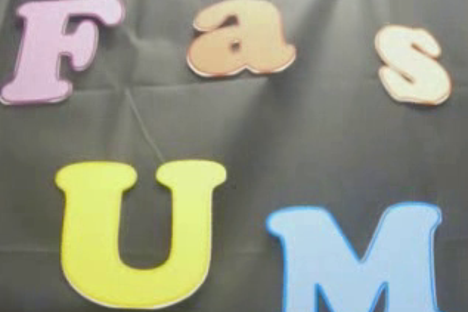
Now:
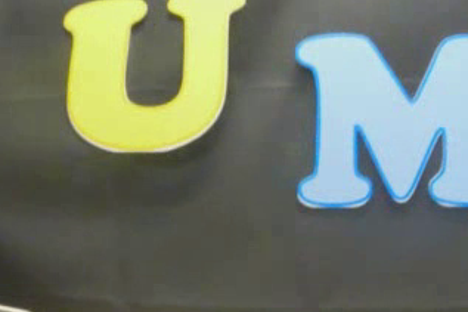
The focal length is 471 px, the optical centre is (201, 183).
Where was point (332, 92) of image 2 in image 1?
[297, 258]
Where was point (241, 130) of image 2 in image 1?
[219, 288]
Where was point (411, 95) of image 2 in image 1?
[360, 256]
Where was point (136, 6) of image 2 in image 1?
[126, 173]
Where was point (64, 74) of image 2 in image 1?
[58, 231]
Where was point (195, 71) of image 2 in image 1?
[182, 241]
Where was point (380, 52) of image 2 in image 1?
[336, 222]
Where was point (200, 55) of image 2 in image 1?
[186, 226]
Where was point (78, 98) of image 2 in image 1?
[73, 256]
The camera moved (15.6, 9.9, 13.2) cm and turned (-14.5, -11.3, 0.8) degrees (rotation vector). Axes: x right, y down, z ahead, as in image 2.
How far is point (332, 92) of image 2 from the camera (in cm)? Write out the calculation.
Match in image 1: (297, 258)
Lens distortion: too large to triangulate
Depth by eye ≈ 75.9 cm
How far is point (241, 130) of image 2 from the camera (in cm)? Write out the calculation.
Match in image 1: (219, 288)
Lens distortion: too large to triangulate
Depth by eye ≈ 79.4 cm
